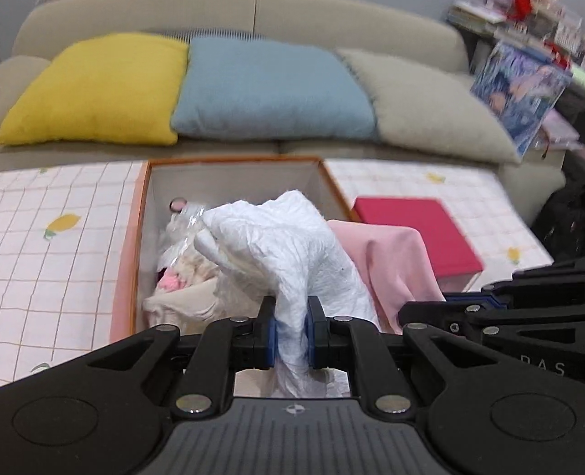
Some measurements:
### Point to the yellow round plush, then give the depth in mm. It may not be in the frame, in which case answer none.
none

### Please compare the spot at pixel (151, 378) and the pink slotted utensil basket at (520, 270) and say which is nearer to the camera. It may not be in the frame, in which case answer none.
none

### Locate a pink cloth with one point. It may not be in the frame, in which case answer none.
(389, 266)

### Please tell me the depth of the spot at pixel (298, 70) as seen from the camera.
The spot at pixel (298, 70) lies at roughly 697 mm from the camera.

### Find the beige sofa and give the pixel. It may not be in the frame, in which case answer none.
(257, 11)

### What's the camera's distance to the lemon-print checked cloth at (20, 239)? It may not be in the frame, in which case answer none.
The distance from the camera to the lemon-print checked cloth at (20, 239) is 390 mm.

